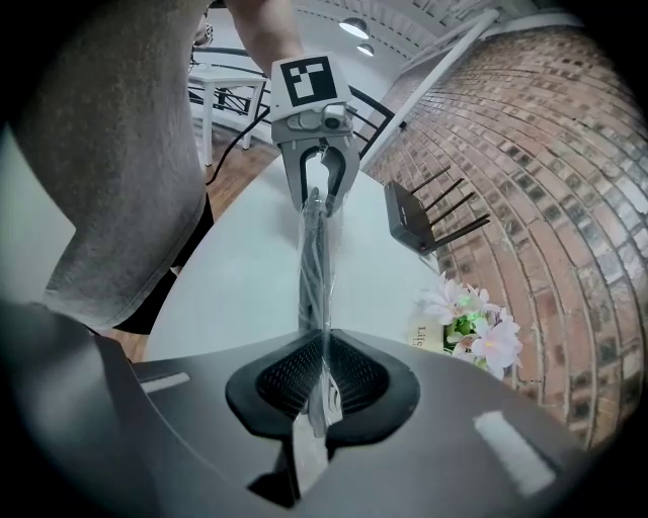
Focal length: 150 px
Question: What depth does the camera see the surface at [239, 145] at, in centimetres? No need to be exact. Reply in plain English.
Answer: The surface at [239, 145] appears at a camera distance of 135cm.

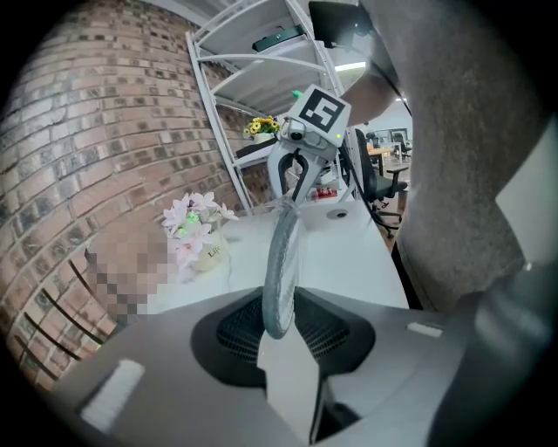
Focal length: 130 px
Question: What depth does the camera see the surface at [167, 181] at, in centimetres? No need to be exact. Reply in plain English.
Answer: The surface at [167, 181] appears at a camera distance of 38cm.

